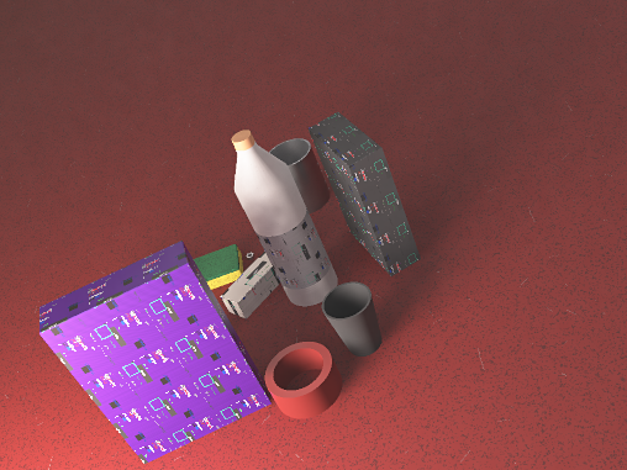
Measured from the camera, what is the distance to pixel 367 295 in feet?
3.797

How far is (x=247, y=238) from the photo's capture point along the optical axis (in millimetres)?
1497

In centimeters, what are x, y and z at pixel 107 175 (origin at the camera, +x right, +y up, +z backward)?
(-48.1, 13.9, -187.5)

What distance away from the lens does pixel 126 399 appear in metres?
1.086

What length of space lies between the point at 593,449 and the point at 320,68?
1.219 meters

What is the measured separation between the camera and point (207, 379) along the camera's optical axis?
1.108 m

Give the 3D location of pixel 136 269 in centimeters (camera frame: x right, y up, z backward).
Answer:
(-22.7, -4.4, -102.4)

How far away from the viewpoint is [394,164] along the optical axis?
1.517 m

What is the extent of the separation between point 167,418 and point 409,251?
45.2 cm

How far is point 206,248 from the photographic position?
1.518 m

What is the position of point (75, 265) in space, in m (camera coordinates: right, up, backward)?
(-0.483, -0.063, -1.627)

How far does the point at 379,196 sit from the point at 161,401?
432 mm

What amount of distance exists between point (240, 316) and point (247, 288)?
5.2 cm

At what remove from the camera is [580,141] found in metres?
1.382

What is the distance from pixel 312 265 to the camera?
1255 mm

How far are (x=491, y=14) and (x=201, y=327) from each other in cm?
114.8

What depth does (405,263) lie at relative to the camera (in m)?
1.283
